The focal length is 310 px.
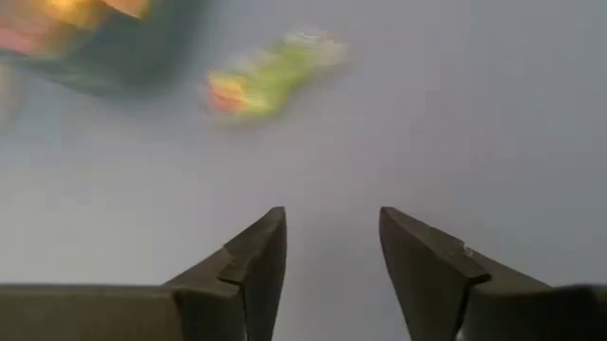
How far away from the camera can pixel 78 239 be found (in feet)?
0.526

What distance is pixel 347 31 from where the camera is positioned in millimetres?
148

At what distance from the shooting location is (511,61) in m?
0.126

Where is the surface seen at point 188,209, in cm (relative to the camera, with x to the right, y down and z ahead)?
(-5.7, 1.7, 14.8)

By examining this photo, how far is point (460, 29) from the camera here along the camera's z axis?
134 millimetres

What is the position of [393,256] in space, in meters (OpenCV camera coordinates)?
(0.027, 0.025, 0.094)

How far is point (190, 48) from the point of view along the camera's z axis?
0.172 meters

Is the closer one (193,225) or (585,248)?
(585,248)

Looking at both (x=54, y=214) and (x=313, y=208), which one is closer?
(x=313, y=208)

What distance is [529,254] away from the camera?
109mm

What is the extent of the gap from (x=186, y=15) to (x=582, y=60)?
0.637 feet

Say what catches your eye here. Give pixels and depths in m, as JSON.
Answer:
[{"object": "green-wrapped candy", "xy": [270, 73], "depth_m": 0.154}, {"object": "teal container", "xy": [90, 43], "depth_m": 0.140}]

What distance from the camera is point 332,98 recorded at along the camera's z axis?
14.2 cm

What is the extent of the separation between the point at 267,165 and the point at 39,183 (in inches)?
5.59

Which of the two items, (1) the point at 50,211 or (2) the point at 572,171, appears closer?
(2) the point at 572,171

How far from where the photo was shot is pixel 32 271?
0.534ft

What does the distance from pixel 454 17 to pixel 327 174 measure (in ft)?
0.298

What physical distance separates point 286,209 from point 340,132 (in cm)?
4.2
